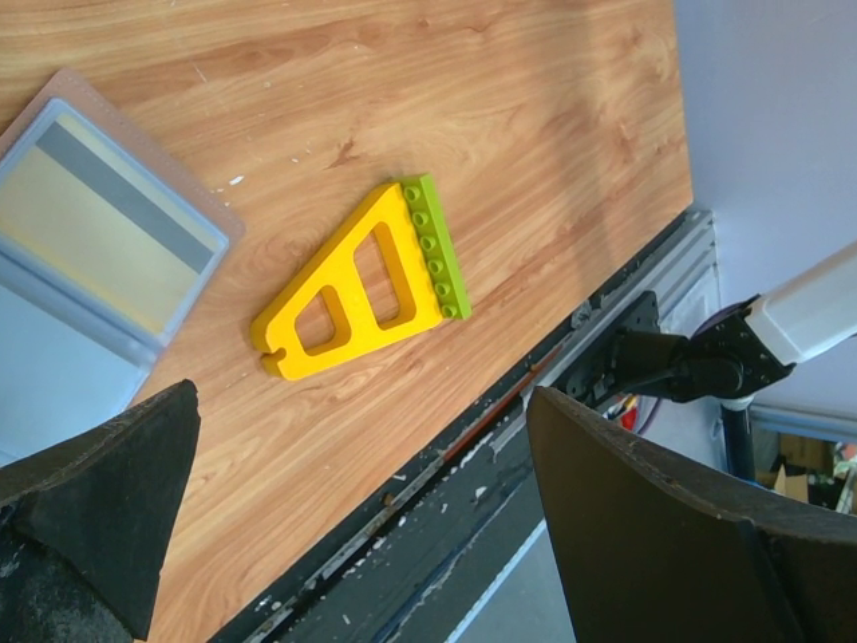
A gripper heading camera-right to come level with the tan-gold credit card seen at (91, 235) halts here. Which error is this, stopped short or overshot?
Answer: Overshot.
As the camera sees it, are both 'the gripper isn't left of the tan-gold credit card seen at (91, 235)' and 'the tan-gold credit card seen at (91, 235) isn't right of the gripper' true?
Answer: Yes.
